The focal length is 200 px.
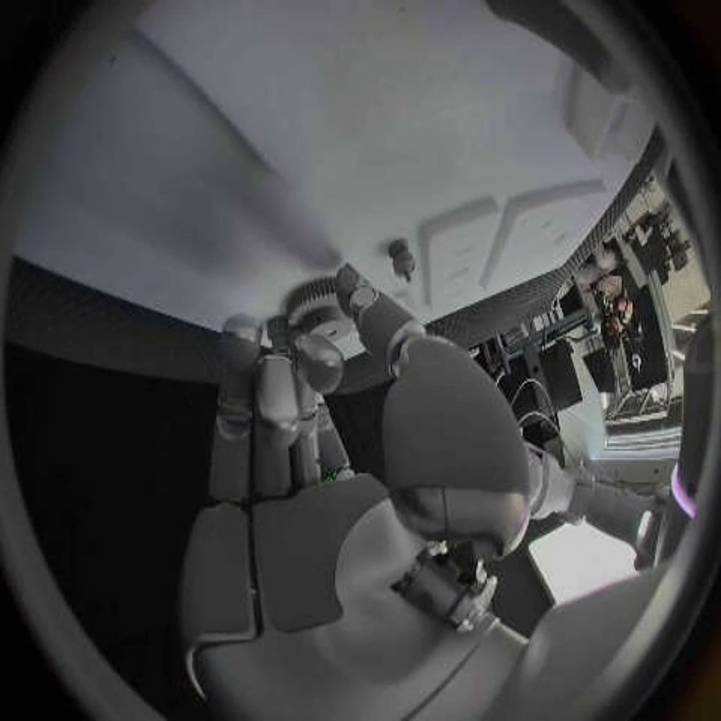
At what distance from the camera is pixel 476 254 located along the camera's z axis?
0.13 meters

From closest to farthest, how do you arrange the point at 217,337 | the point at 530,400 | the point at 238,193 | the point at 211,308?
the point at 238,193 < the point at 211,308 < the point at 217,337 < the point at 530,400

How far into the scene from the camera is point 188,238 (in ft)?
0.22

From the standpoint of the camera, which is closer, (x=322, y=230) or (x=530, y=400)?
(x=322, y=230)

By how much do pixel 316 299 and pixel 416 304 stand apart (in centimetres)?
11.7

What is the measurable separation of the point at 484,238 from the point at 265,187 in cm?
13.8

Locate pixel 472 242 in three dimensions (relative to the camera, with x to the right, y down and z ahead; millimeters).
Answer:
(82, -65, 118)

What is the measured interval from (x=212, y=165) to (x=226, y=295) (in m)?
0.07

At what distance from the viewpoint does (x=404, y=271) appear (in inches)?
4.48

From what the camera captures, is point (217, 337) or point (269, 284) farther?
point (217, 337)

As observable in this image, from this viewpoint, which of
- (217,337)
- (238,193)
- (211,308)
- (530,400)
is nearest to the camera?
(238,193)

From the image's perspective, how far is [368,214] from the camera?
0.298 ft

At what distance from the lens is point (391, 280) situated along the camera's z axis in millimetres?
150

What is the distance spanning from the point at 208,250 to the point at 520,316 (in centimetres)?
58.5

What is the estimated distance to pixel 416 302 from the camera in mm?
196

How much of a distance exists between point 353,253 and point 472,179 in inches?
2.91

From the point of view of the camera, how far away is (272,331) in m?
0.15

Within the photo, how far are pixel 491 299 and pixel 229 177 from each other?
32.2cm

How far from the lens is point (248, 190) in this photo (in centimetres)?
6.2

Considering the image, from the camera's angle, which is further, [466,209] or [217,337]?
[217,337]

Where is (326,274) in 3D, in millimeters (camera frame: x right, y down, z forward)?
(-18, -44, 124)

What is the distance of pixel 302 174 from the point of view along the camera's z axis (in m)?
0.06

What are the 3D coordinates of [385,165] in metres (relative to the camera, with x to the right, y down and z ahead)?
(0.013, -0.064, 0.068)
